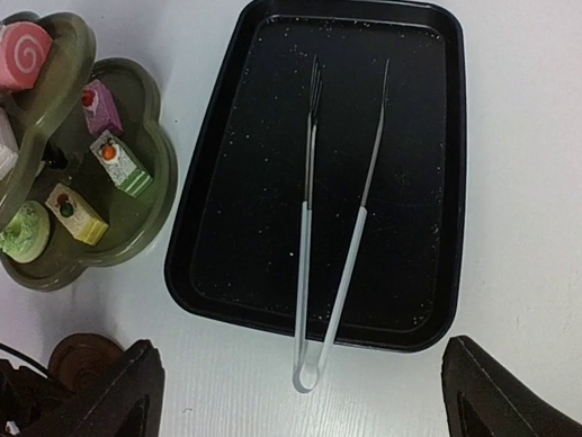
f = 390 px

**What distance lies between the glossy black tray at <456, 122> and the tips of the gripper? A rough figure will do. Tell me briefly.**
Distance is 0.29 m.

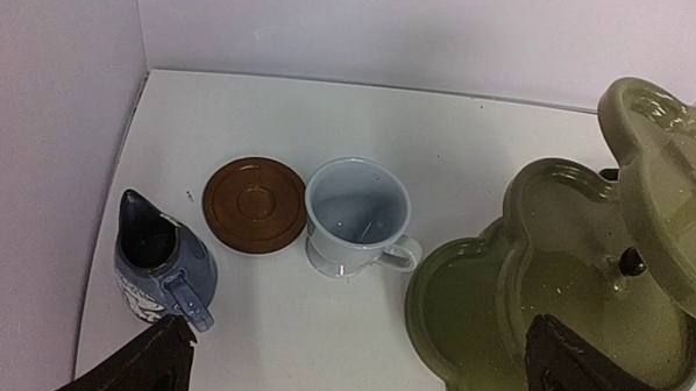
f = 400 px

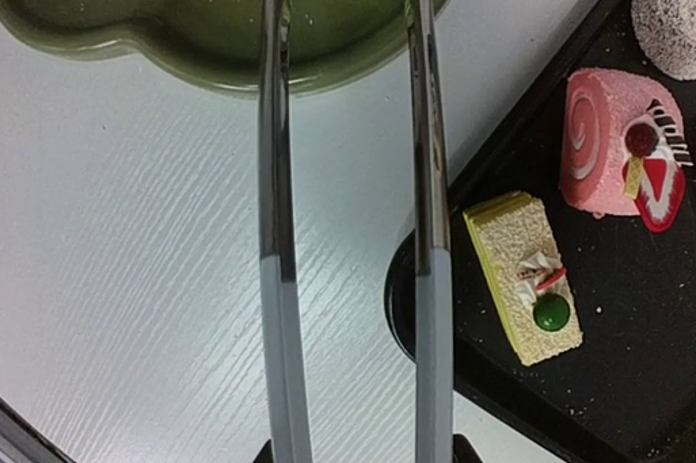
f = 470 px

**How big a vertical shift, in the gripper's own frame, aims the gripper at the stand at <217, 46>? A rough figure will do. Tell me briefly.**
0.08 m up relative to the gripper axis.

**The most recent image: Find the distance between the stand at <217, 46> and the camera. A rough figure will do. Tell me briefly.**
Maybe 0.18 m.

